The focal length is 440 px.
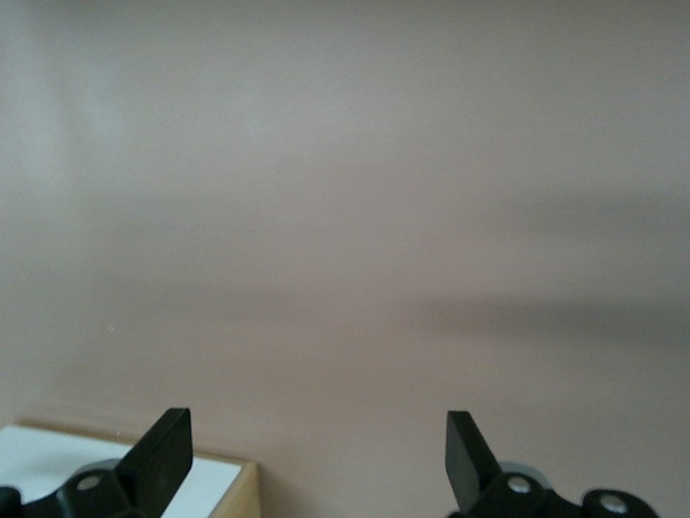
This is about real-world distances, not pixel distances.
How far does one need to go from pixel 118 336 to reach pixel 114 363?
1.44 inches

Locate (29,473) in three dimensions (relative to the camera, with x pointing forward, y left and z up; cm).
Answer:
(47.6, 34.4, -23.4)

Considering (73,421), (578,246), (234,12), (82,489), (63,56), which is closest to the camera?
(82,489)

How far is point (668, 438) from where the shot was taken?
1.198 ft

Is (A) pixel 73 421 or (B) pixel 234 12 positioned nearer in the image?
(B) pixel 234 12

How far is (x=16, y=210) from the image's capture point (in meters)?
0.48

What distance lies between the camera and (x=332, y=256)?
0.40 m

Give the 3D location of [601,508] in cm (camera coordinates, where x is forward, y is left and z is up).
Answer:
(9.3, -5.6, -5.4)

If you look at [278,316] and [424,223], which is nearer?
[424,223]

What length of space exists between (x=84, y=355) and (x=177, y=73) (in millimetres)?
336

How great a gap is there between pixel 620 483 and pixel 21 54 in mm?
703

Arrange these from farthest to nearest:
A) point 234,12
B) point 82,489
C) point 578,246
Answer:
point 234,12, point 578,246, point 82,489

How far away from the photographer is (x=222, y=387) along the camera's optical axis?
1.538 ft

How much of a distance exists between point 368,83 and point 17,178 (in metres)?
0.40

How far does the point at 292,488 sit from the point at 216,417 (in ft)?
0.37

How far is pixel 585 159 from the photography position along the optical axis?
1.096 ft

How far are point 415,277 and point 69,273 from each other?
1.255 feet

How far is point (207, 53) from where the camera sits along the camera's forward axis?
39.0 centimetres

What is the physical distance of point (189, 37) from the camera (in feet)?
1.28

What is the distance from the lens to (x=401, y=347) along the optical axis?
0.41 metres

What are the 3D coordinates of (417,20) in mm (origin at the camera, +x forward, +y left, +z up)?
(342, -57, 188)

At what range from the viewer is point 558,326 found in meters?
0.37

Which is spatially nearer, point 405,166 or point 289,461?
point 405,166
